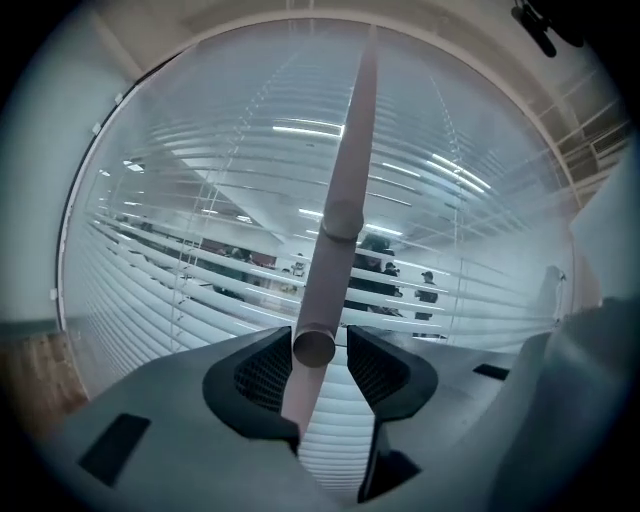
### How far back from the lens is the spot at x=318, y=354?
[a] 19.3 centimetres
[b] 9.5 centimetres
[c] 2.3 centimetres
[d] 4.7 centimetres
[b]

